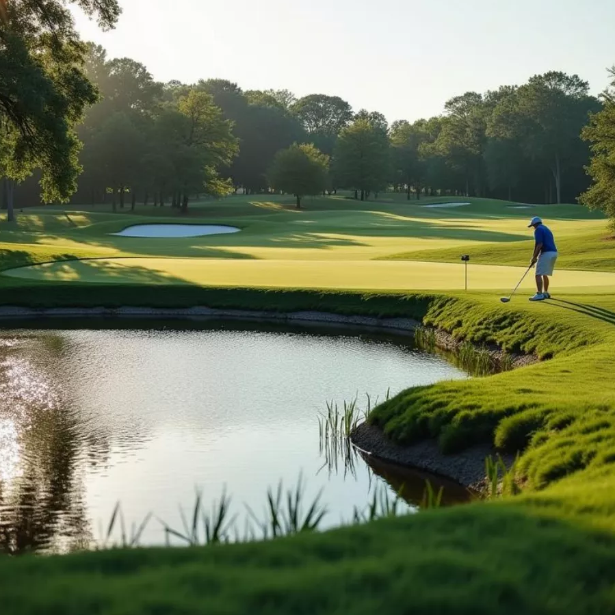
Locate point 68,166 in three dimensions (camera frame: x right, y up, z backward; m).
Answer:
(-10.17, 6.01, -38.37)

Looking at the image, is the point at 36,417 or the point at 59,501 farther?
the point at 36,417

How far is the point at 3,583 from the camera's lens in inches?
218

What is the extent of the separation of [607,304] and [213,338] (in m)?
10.8

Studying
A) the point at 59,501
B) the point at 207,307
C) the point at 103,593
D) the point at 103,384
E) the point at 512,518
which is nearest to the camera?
the point at 103,593

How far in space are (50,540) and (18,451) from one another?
388 centimetres

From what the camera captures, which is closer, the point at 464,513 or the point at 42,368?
the point at 464,513

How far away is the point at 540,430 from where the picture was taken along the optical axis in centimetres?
1205

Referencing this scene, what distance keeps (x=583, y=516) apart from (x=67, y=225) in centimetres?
6883

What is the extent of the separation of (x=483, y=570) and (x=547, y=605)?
55 centimetres

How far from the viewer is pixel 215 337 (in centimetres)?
2528

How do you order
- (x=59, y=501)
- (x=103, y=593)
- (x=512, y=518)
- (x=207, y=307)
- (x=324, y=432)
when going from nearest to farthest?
1. (x=103, y=593)
2. (x=512, y=518)
3. (x=59, y=501)
4. (x=324, y=432)
5. (x=207, y=307)

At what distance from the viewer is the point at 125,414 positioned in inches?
631

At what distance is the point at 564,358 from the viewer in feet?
59.1

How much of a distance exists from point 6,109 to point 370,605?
36000mm

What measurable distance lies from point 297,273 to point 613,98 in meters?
23.0

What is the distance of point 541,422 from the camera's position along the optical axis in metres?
12.3

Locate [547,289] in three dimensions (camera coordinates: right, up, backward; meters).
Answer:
(6.76, 0.52, -25.27)

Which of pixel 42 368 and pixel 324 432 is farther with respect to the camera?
pixel 42 368

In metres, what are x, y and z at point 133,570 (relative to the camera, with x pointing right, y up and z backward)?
(-1.16, -1.75, -6.02)

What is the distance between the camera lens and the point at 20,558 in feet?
21.3

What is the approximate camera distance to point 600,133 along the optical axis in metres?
46.8

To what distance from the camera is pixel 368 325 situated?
90.5 feet
